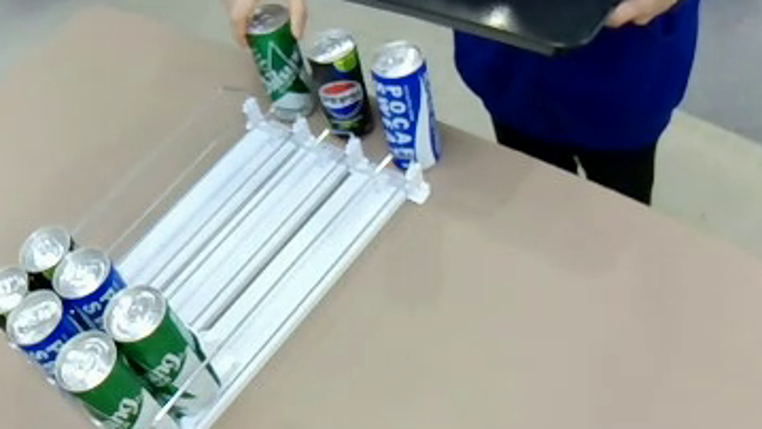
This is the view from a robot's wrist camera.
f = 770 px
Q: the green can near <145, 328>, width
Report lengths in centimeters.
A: The span of the green can near <145, 328> from edge to edge is 5.1 cm.
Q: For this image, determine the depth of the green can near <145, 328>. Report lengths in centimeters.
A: In this image, the depth of the green can near <145, 328> is roughly 56.8 cm.
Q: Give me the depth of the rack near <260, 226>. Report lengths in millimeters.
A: The rack near <260, 226> has a depth from the camera of 783 mm.
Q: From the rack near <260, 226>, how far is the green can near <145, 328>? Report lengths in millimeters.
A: The distance from the rack near <260, 226> to the green can near <145, 328> is 246 mm.
